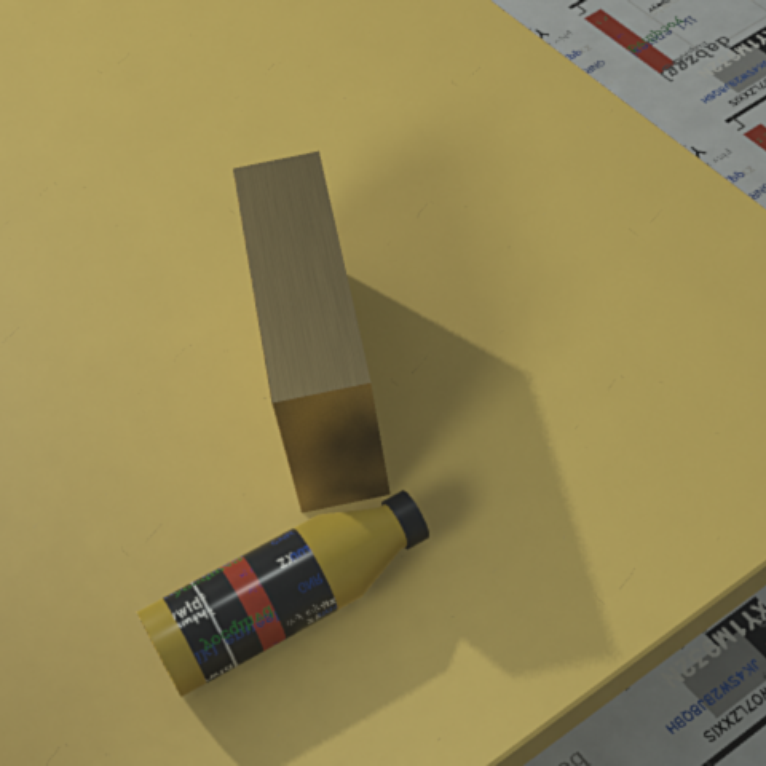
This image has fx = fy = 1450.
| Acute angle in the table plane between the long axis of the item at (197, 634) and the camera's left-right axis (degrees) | 30 |
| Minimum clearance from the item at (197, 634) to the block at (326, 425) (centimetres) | 2 |
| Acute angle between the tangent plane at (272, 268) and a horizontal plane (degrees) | 0 |
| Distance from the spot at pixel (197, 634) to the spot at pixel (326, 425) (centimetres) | 13 |
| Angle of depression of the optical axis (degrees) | 52 |
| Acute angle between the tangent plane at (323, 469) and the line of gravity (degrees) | 0 |
